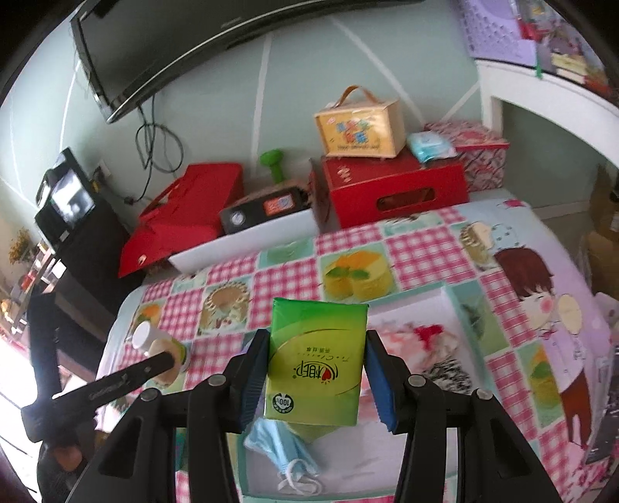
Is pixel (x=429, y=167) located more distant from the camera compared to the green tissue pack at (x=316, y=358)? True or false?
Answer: true
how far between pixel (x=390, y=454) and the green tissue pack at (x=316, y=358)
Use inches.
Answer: 8 in
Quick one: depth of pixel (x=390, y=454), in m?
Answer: 0.19 m
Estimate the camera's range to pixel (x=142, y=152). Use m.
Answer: 0.58 m
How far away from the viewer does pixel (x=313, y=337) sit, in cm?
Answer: 11 cm
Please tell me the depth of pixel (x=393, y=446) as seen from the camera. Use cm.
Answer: 19 cm
